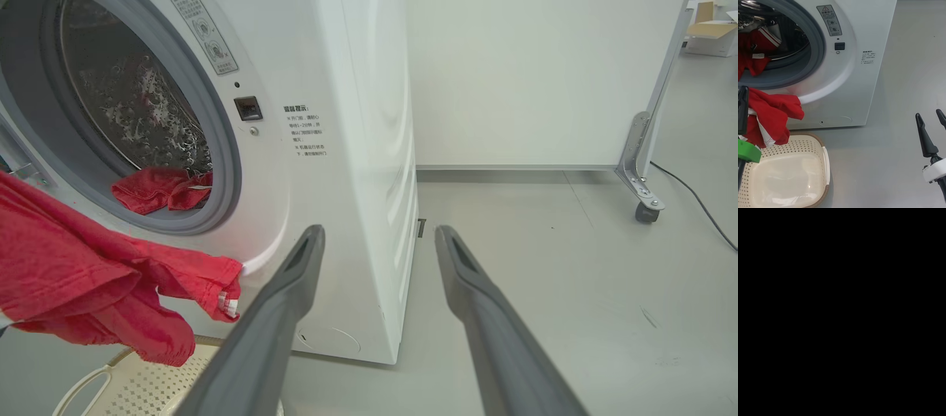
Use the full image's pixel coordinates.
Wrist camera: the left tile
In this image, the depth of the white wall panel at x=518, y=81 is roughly 0.742 metres.
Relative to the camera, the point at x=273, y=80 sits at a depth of 0.232 metres.
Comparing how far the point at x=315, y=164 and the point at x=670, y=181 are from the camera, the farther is the point at x=670, y=181.
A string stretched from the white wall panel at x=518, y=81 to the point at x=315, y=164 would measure 0.737 metres.
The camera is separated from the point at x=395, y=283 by 0.487 metres.
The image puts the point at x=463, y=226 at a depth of 0.819 metres.
